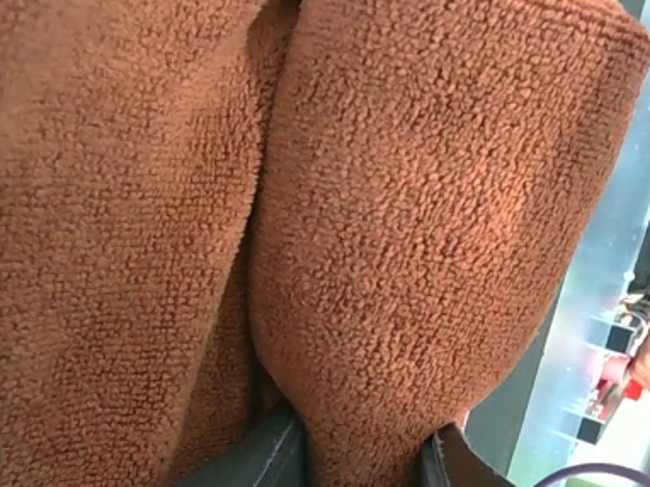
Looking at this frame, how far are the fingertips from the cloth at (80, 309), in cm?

6.8

